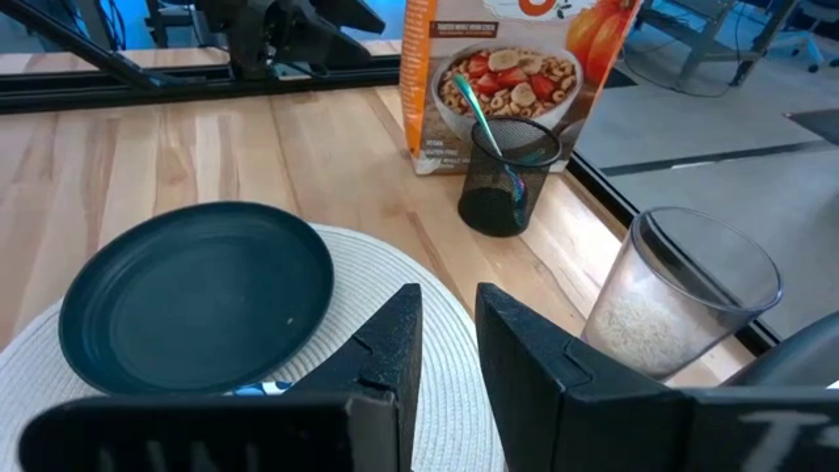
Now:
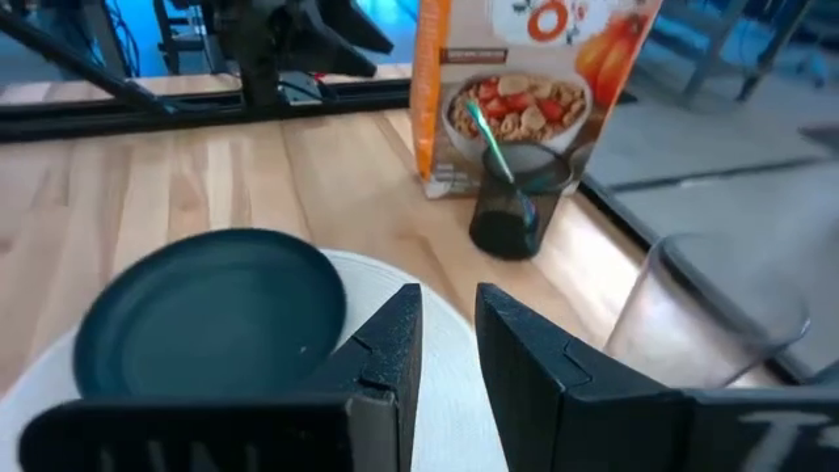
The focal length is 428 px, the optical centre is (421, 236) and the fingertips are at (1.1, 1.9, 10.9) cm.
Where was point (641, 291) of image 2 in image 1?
[622, 265]
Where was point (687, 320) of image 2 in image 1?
[666, 292]
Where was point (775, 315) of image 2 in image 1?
[750, 283]
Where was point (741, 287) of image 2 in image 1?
[720, 259]
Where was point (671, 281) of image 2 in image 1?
[652, 255]
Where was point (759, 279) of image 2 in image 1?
[738, 252]
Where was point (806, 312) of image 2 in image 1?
[781, 281]
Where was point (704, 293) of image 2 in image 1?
[684, 266]
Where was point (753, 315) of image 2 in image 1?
[729, 285]
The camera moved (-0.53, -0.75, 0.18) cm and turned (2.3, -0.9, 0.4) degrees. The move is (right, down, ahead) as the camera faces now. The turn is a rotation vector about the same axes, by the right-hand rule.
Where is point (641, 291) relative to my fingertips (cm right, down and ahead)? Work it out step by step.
In image 1: (622, 265)
Lens distortion: small
Without the rotation = (622, 265) rotated by (-2.3, 0.9, -0.4) degrees = (631, 281)
Parallax in x = 631 − 641 = -10 px
Pixels from centre = 631 − 421 = 210 px
Depth = (focal length × move right − pixels from centre × move ahead) / parallax = (428 × (-0.53) − 210 × 0.18) / (-10) = (-226.84 − 37.8) / (-10) = -264.64 / (-10) = 26.5 cm
Right of the camera ≈ 13.8 cm
Down from the camera ≈ 3.5 cm
From the fingertips = (right, down, depth) − fingertips = (13.8, 3.5, 26.5) − (1.1, 1.9, 10.9) = (12.7, 1.6, 15.6) cm
Between the fingers? no
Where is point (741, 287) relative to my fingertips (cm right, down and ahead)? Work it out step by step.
In image 1: (720, 259)
Lens distortion: small, but the shift is too small to rely on once the turn is undone
Estimated depth ≈ 26.4 cm
Right of the camera ≈ 20.0 cm
Down from the camera ≈ 3.2 cm
From the fingertips = (right, down, depth) − fingertips = (20.0, 3.2, 26.4) − (1.1, 1.9, 10.9) = (18.9, 1.3, 15.5) cm
Between the fingers? no
